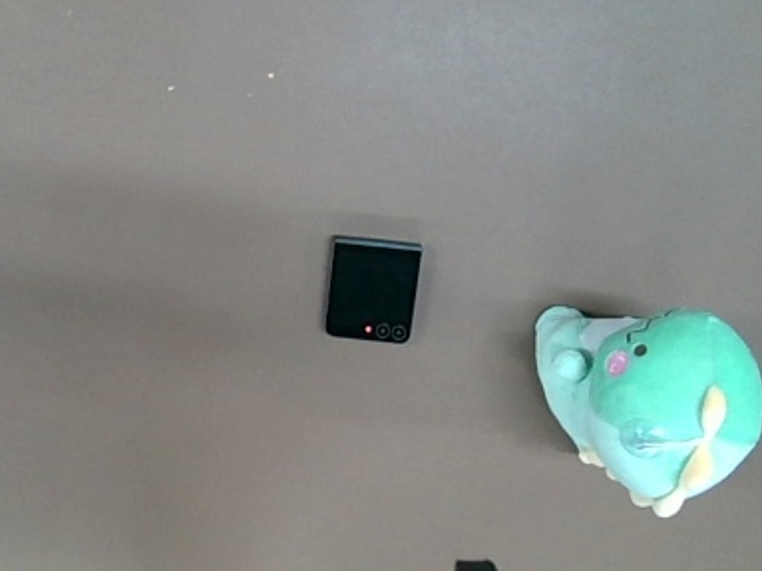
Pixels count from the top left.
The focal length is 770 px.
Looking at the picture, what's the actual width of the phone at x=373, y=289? 0.07 meters
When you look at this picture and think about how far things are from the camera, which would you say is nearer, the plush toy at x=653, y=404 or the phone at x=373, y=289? the plush toy
